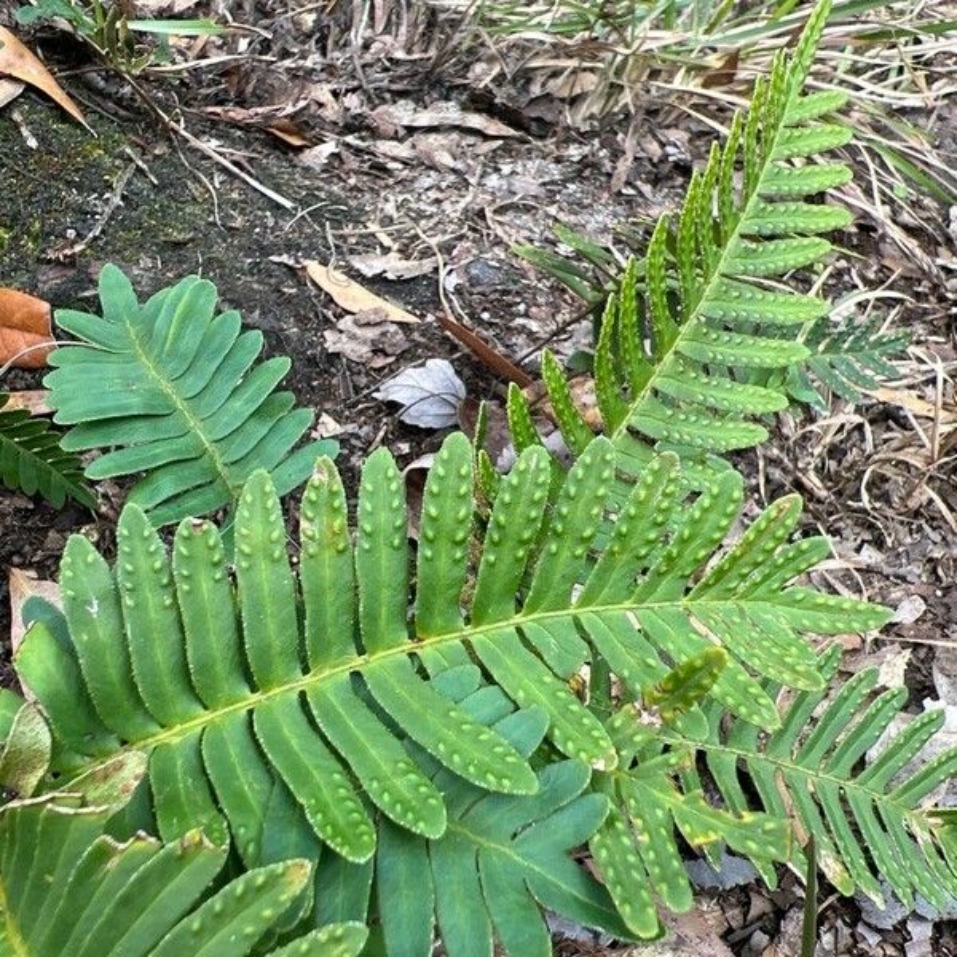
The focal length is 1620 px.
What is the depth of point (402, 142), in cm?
63.2
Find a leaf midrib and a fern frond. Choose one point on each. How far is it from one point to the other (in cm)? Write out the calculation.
Leaf midrib: pixel (386, 656), depth ≈ 38.9 cm
Fern frond: pixel (367, 657), depth ≈ 39.0 cm
Difference across the image ≈ 0.5 cm
Depth difference = 39.0 - 38.9 = 0.1 cm
Distance = sqrt(difference across the image^2 + depth difference^2) = sqrt(0.5^2 + 0.1^2) = 0.5 cm
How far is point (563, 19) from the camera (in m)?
0.683
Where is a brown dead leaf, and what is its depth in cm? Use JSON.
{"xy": [434, 120], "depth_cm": 64.4}
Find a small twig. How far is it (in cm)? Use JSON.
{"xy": [206, 147], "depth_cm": 57.9}
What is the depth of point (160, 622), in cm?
37.7
